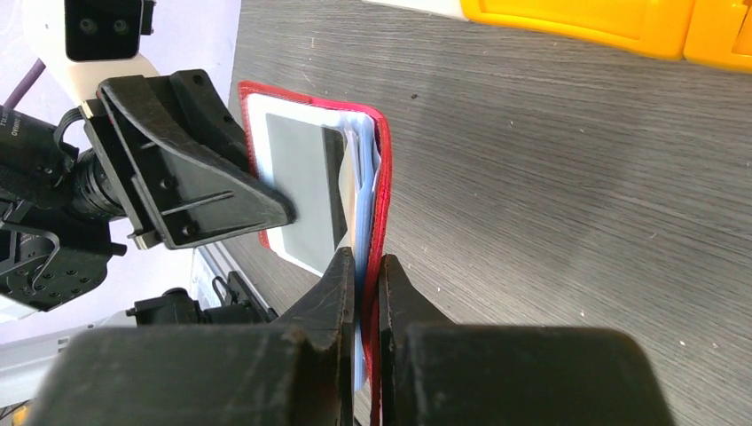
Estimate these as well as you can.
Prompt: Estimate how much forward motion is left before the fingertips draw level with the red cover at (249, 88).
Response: ~0.091 m

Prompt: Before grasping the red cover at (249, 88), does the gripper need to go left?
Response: yes

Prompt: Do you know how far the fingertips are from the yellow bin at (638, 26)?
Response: ~0.148 m

